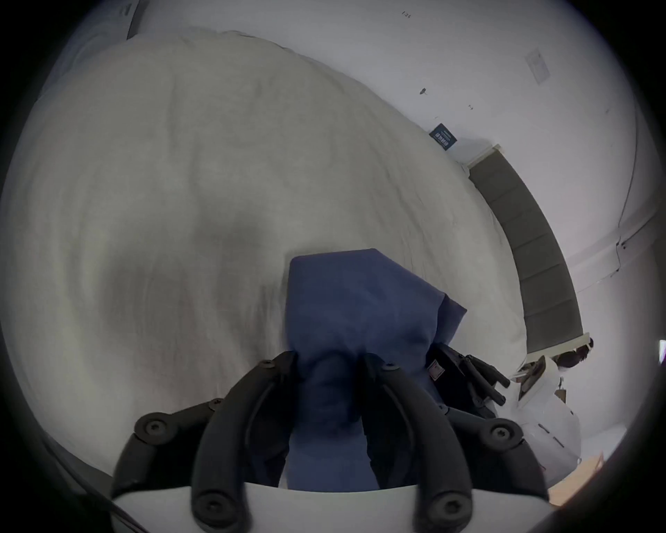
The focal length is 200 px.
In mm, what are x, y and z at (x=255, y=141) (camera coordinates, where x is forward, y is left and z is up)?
(162, 78, 126)

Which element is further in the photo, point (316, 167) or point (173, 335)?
point (316, 167)

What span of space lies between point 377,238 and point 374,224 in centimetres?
1.7

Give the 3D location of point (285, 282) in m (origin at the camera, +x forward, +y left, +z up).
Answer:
(0.133, 0.033, -0.010)

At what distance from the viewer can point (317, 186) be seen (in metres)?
0.184

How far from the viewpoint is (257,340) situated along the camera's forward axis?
4.32 inches

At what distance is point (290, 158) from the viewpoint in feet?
0.589

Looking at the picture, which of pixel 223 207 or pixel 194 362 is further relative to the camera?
pixel 223 207

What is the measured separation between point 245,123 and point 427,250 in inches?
11.28

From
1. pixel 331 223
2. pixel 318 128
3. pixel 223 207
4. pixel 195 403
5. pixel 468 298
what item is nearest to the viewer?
pixel 195 403

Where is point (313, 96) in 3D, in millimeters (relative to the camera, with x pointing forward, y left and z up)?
(273, 36, 313)

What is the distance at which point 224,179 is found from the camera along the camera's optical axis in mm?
132

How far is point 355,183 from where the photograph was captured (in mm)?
223

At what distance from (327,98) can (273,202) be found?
32.4cm

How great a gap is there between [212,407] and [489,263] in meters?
0.672

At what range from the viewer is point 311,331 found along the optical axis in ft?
0.367

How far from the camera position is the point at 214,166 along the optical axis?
0.130 m

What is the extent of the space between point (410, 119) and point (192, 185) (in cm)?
118.0

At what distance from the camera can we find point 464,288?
0.308 meters

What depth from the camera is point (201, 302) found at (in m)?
0.098

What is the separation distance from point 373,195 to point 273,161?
0.127 meters

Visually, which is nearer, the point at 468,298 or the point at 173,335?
the point at 173,335

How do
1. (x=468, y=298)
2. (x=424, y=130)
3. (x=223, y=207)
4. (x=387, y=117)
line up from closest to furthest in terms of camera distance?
(x=223, y=207) < (x=468, y=298) < (x=387, y=117) < (x=424, y=130)
